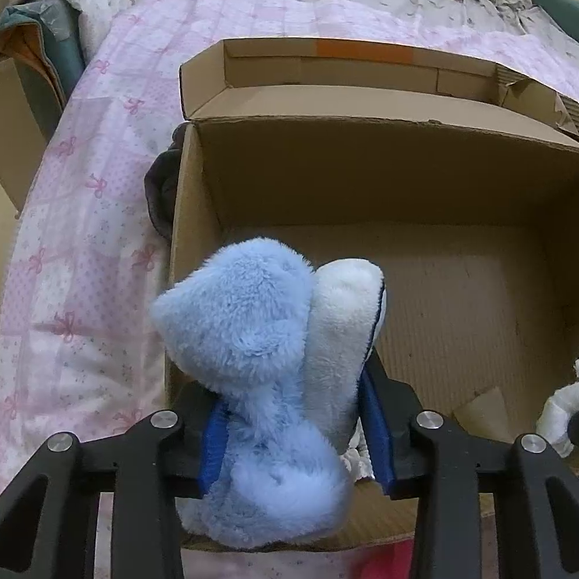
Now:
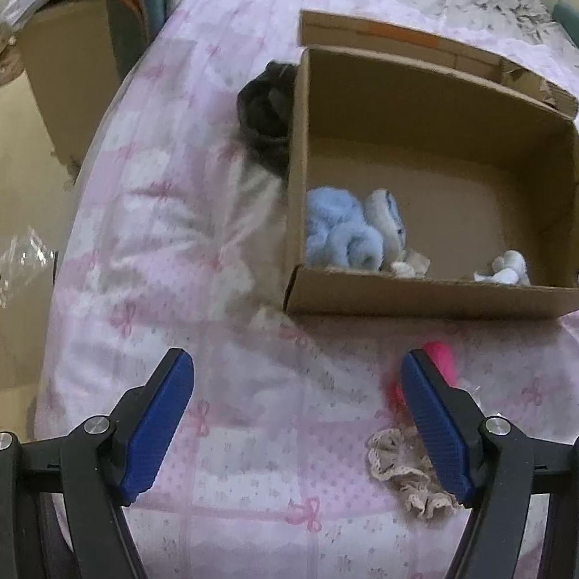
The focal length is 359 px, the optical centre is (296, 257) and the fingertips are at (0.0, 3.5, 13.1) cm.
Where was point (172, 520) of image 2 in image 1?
out of view
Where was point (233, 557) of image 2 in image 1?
out of view
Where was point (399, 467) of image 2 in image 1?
out of view
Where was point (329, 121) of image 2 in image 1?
[260, 207]
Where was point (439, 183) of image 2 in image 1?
[427, 269]
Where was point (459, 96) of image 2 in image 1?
[443, 147]
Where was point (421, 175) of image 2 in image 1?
[403, 263]
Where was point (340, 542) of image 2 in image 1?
out of view
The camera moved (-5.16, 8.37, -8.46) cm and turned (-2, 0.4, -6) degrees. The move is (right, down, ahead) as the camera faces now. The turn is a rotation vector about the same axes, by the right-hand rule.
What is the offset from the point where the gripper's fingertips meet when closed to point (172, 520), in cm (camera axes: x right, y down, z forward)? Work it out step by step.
Match in image 1: out of view, so can't triangulate
Depth by eye ~ 15.1 cm
Right of the camera ~ -6.9 cm
Down from the camera ~ 14.7 cm
Offset = (right, down, depth) - fingertips = (-6.9, 14.7, 15.1) - (0.0, 3.5, 13.1) = (-6.9, 11.2, 2.0) cm
Between the fingers? no
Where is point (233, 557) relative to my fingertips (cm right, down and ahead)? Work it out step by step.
Match in image 1: out of view, so can't triangulate
Depth by eye ~ 14.1 cm
Right of the camera ~ -3.4 cm
Down from the camera ~ 16.3 cm
Offset = (right, down, depth) - fingertips = (-3.4, 16.3, 14.1) - (0.0, 3.5, 13.1) = (-3.4, 12.8, 1.0) cm
Between the fingers? no
